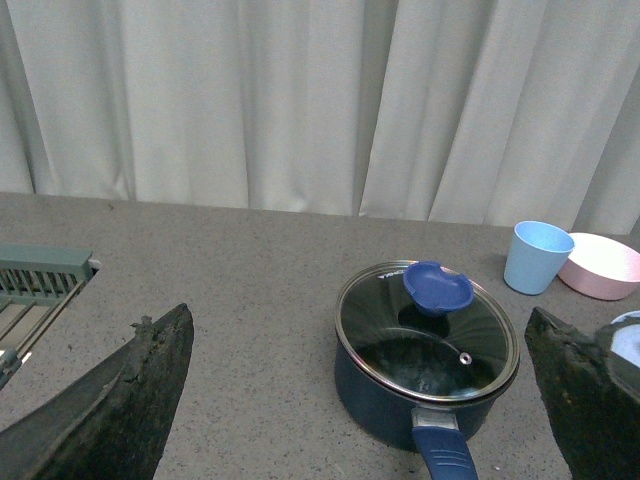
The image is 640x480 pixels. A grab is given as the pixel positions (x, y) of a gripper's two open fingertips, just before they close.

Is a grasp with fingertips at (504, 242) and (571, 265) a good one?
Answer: Yes

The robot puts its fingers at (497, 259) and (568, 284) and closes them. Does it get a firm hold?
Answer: No

